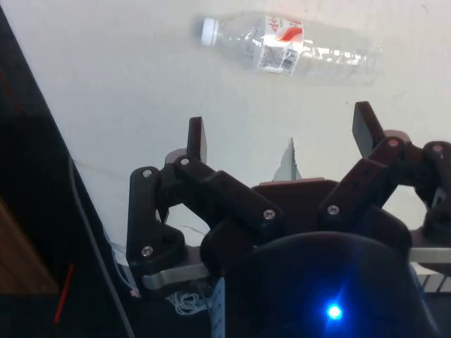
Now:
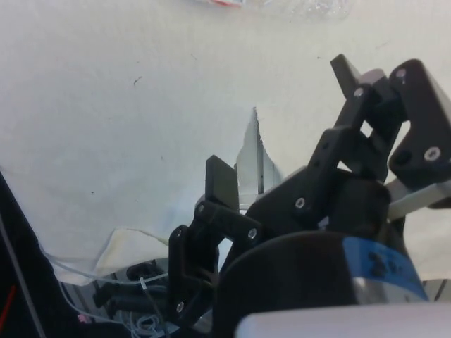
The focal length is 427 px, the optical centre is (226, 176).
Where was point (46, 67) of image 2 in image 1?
[128, 106]
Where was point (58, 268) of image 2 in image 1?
[119, 253]
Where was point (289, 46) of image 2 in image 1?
[323, 95]
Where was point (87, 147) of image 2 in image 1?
[153, 164]
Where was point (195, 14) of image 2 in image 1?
[249, 71]
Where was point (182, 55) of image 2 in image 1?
[236, 100]
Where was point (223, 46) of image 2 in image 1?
[269, 94]
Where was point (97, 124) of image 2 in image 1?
[163, 148]
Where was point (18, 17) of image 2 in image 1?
[110, 71]
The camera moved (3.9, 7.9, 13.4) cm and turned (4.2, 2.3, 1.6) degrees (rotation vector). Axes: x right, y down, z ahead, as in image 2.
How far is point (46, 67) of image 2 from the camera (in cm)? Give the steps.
In image 1: (128, 106)
Lens distortion: small
Corrected for the turn = (128, 106) rotated by (-4.2, -2.3, -1.6) degrees = (109, 140)
Disparity in y = 140 − 67 = 73 px
Pixels from centre = 140 − 176 = -36 px
Depth = (focal length × move down − pixels from centre × move ahead) ÷ disparity = (427 × 7.9 − (-36) × 13.4) ÷ 73 = (3373.3 − (-482.4)) ÷ 73 = 3855.7 ÷ 73 = 52.8 cm
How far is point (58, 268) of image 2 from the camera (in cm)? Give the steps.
In image 1: (119, 253)
Lens distortion: small
Corrected for the turn = (119, 253) rotated by (-4.2, -2.3, -1.6) degrees = (101, 290)
Disparity in x = 101 − 58 = 43 px
Pixels from centre = 101 − 226 = -125 px
Depth = (focal length × move right − pixels from centre × move ahead) ÷ disparity = (427 × 3.9 − (-125) × 13.4) ÷ 43 = (1665.3 − (-1675)) ÷ 43 = 3340.3 ÷ 43 = 77.7 cm
